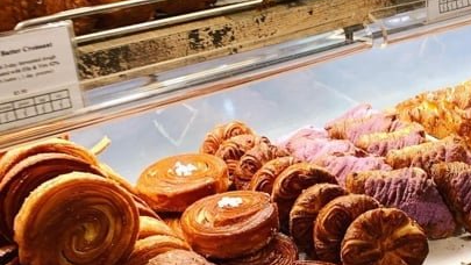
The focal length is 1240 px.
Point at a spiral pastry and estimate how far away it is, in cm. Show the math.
Pixel: (76, 229)
Opposite edges: (20, 251), (135, 206)
Size in pixels = √((135 - 20)² + (251 - 206)²) = 123 px
Real size ≈ 10.6 cm
Distance = focal length × real size / size in pixels = 1240 × 10.6 / 123 = 106.9 cm
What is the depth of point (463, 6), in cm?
118.9
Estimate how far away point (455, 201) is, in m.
1.306
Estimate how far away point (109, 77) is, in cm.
100.4
